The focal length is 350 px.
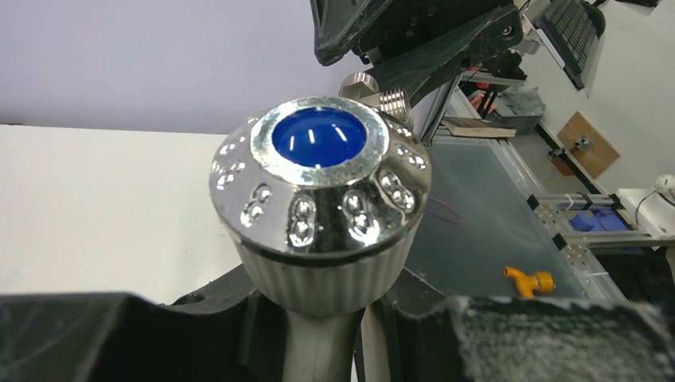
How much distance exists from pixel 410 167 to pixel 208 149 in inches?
31.28

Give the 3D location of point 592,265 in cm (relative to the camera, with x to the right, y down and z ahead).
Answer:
(55.1, 15.5, 75.2)

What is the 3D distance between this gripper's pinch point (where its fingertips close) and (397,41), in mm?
144

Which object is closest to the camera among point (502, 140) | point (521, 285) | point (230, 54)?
point (521, 285)

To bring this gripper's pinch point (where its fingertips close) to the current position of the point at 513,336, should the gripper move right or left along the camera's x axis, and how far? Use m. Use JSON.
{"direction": "right", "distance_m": 0.021}

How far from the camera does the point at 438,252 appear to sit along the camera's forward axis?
0.699 meters

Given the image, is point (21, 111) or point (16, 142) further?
point (21, 111)

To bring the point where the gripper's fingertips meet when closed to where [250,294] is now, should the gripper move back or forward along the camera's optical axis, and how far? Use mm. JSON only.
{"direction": "back", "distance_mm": 73}

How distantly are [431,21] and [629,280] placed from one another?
88.4 cm

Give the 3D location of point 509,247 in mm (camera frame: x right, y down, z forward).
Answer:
(362, 114, 743)

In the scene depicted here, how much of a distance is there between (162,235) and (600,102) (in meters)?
2.694

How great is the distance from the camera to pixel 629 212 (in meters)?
0.874

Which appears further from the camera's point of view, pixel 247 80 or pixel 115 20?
pixel 247 80

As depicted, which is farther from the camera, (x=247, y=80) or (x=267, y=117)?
(x=247, y=80)

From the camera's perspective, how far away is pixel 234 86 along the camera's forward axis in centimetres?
79.9

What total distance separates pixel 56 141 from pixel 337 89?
62.5cm

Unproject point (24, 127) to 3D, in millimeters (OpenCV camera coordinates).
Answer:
(-680, -144, 731)

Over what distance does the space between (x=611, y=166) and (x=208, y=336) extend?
2799 mm

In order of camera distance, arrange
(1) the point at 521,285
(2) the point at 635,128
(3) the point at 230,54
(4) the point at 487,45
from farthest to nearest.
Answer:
(2) the point at 635,128 > (3) the point at 230,54 > (1) the point at 521,285 > (4) the point at 487,45

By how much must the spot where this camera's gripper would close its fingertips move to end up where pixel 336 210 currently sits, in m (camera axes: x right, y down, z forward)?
(0.004, -0.014, -0.090)

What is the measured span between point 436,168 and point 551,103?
2.254 meters

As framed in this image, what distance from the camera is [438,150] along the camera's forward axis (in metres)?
0.944

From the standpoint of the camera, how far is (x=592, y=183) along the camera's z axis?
232.7 cm

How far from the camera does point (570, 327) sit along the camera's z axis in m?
0.032

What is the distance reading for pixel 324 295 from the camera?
0.217 ft

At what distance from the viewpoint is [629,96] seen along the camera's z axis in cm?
209.0

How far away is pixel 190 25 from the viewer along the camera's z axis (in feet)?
2.256
